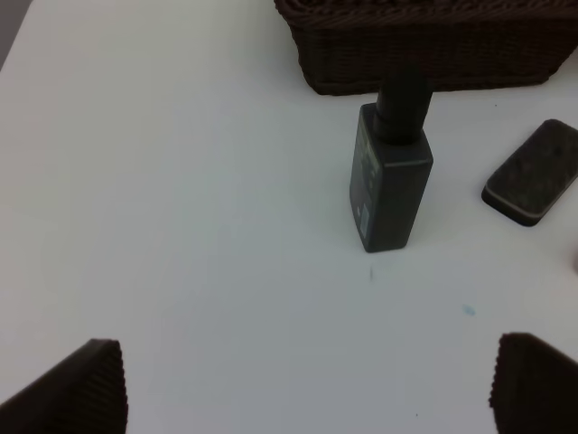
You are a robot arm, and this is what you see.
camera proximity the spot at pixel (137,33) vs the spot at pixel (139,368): the spot at pixel (139,368)
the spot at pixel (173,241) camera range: 41.8 centimeters
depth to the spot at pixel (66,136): 48.0 centimeters
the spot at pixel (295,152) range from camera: 47.5 centimeters
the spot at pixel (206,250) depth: 41.5 centimeters
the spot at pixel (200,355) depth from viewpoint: 36.6 centimeters
